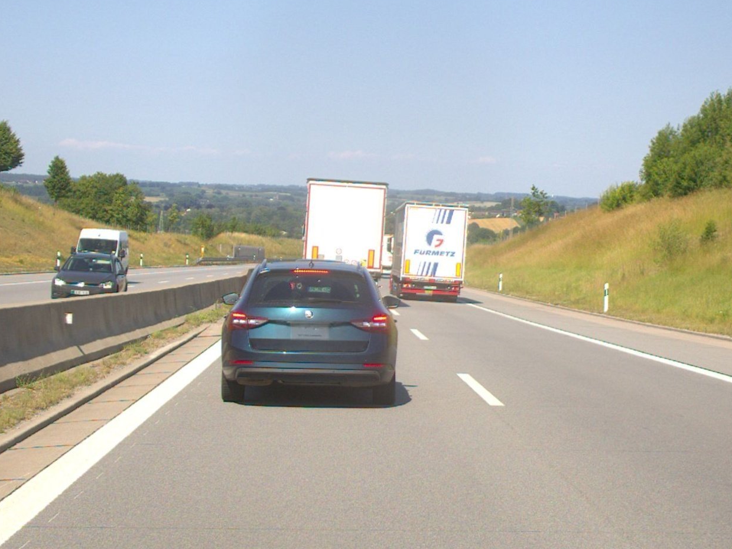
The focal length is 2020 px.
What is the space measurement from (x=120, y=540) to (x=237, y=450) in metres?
4.97

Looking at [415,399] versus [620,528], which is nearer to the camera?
[620,528]

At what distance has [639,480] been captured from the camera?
14277 mm

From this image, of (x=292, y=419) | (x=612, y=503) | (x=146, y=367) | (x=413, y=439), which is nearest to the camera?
(x=612, y=503)

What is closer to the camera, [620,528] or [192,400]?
[620,528]

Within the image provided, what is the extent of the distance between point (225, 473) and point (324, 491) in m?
1.25

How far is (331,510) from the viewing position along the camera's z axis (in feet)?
40.0

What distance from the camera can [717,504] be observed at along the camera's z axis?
42.3ft

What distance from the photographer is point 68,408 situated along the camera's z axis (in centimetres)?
1971

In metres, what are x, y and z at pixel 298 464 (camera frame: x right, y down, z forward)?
(-0.50, 1.39, 14.91)

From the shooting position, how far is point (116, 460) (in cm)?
1511

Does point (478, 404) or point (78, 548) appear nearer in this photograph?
point (78, 548)

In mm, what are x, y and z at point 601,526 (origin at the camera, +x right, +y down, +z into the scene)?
(1380, 1464, 11837)

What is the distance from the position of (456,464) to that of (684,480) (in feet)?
5.82

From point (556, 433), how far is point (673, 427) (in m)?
1.50

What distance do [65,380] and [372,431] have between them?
5.68 m

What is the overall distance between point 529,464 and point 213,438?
3.13m

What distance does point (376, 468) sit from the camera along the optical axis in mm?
14752

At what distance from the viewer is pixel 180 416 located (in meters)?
19.1

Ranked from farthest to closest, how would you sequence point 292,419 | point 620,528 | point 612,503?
point 292,419
point 612,503
point 620,528

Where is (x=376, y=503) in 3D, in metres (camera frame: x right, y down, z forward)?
(0.07, 1.42, 12.59)

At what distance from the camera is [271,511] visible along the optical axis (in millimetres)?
12173

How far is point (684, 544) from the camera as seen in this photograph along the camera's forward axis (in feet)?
36.2
